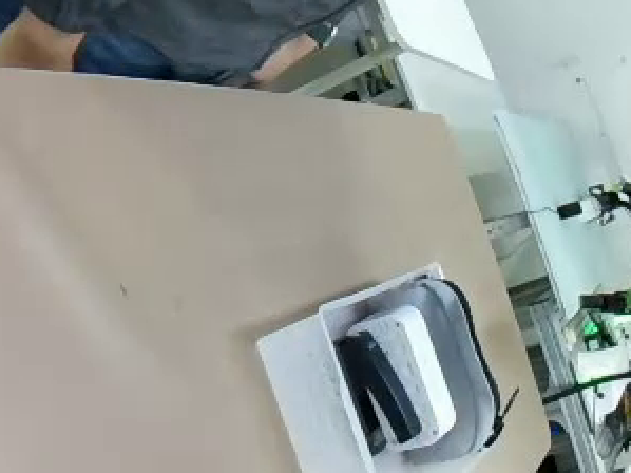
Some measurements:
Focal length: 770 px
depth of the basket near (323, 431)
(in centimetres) I'd say 60.7 cm.
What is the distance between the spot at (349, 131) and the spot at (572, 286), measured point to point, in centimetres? Roughly 144.2 cm.
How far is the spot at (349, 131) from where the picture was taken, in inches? I'd say 36.9 in.
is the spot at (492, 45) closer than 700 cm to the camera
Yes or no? yes
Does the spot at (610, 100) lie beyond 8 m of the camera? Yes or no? no
